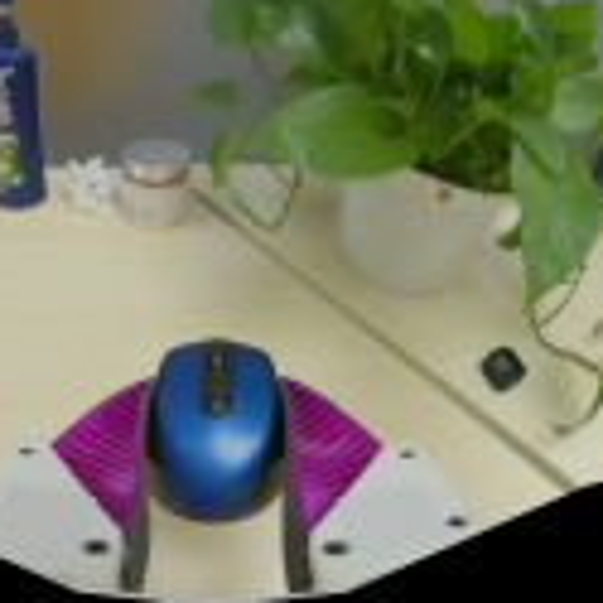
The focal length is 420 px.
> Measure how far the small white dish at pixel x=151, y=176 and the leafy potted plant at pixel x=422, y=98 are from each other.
That's roughly 9.8 in.
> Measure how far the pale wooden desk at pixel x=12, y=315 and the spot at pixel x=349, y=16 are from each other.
That's roughly 14.0 in.
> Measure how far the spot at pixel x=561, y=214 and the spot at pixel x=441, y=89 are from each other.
That's roughly 5.2 in.
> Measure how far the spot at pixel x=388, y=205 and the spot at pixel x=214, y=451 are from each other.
That's roughly 10.8 in.
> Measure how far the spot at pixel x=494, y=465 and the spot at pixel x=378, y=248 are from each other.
That's roughly 8.7 in.
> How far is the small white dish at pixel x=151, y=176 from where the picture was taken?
Its depth is about 14.2 in.
